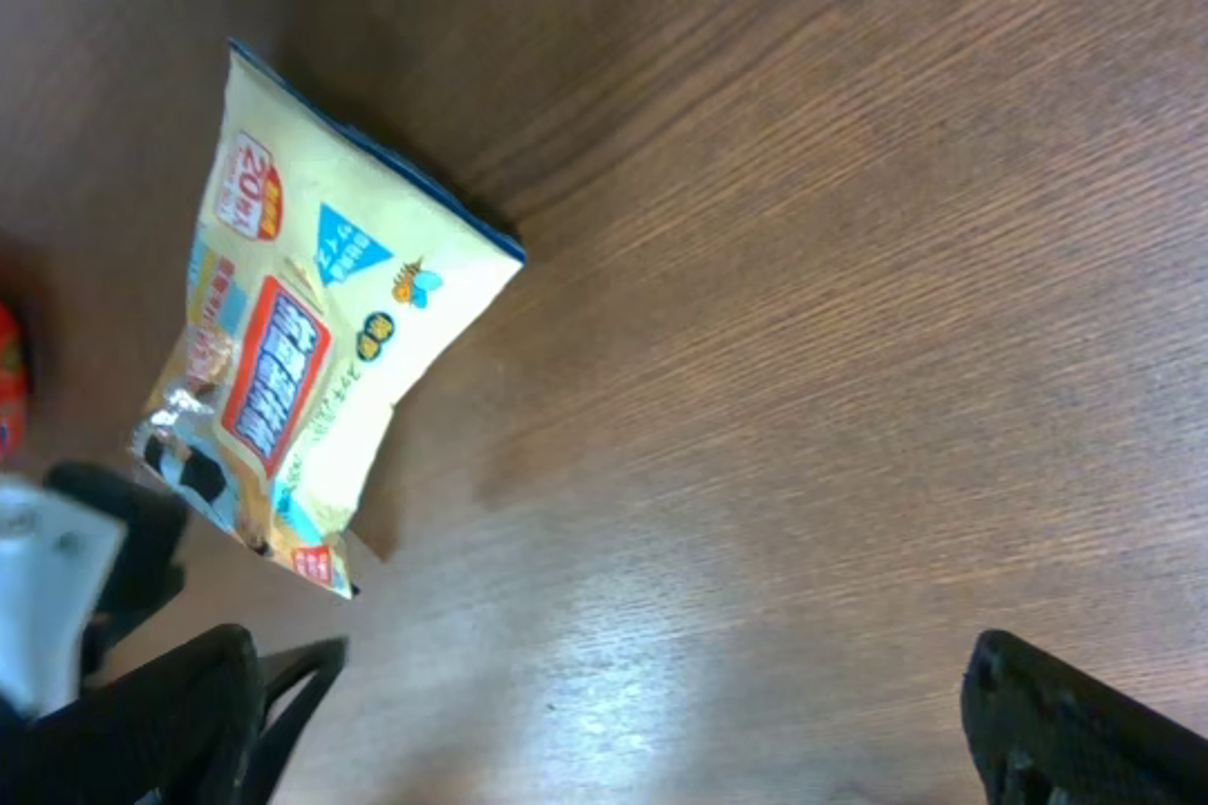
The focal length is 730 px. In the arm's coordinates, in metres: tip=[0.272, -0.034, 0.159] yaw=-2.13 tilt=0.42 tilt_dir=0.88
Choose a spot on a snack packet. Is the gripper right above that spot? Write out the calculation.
Snack packet: at (294, 367)
Where the gripper would land: (823, 334)
Error right in the image ≈ -0.205 m
Error up in the image ≈ -0.030 m
Image right, in the arm's axes = (cos(yaw), sin(yaw)) = (cos(-2.13), sin(-2.13)) = (-0.531, -0.848)
Image up, in the arm's axes = (-sin(yaw), cos(yaw)) = (0.848, -0.531)
Move = error right × image right + error up × image up = -0.205 × (-0.531, -0.848) + (-0.030) × (0.848, -0.531) = (0.083, 0.190) m
New position = tip + move = (0.272, -0.034) + (0.083, 0.190) = (0.355, 0.156) m
Length of the move = √(0.083² + 0.190²) = 0.207 m
Lined up (within 0.02 m)? 0.207 ≥ 0.02, so no
